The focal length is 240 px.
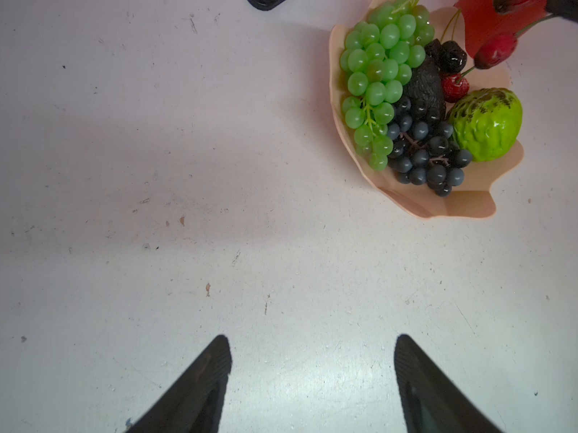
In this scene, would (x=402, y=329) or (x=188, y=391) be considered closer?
(x=188, y=391)

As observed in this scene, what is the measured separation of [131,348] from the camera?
0.214m

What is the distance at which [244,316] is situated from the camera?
236mm

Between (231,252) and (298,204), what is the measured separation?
83 mm

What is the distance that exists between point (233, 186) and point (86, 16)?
0.202m

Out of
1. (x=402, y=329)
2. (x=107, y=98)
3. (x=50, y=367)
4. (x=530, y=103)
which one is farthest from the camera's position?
(x=530, y=103)

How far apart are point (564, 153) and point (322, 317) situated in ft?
1.677

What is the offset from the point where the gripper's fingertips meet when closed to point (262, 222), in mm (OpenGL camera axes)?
(-35, 44, -158)

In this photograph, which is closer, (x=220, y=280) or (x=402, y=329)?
(x=220, y=280)

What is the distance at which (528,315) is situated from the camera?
310 mm

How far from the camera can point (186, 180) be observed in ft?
0.798

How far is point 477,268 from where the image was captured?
303 mm

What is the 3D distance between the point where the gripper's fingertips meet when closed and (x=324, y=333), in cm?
16.9

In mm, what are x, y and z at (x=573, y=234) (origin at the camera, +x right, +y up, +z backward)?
(467, -28, -356)

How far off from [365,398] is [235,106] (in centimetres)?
31.7

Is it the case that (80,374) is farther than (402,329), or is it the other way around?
(402,329)

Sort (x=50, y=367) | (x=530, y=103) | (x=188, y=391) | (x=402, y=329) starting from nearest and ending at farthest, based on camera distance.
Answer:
1. (x=188, y=391)
2. (x=50, y=367)
3. (x=402, y=329)
4. (x=530, y=103)

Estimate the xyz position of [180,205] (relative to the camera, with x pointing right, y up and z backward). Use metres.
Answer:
(-0.101, 0.010, -0.238)

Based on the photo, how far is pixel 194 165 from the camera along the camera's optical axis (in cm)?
24.7

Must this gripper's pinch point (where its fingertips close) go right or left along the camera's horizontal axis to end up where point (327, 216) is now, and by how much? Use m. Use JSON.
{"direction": "right", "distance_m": 0.036}

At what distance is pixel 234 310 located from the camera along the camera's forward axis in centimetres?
23.5

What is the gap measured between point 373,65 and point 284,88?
0.349ft

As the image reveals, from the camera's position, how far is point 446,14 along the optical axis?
27.0cm

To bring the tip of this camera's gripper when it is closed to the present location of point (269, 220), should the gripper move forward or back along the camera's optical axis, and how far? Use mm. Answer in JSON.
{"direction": "forward", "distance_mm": 160}

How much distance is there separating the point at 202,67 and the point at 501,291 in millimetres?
453

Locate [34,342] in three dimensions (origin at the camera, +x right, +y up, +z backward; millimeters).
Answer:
(-190, -88, -203)

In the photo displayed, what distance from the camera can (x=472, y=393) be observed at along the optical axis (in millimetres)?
274
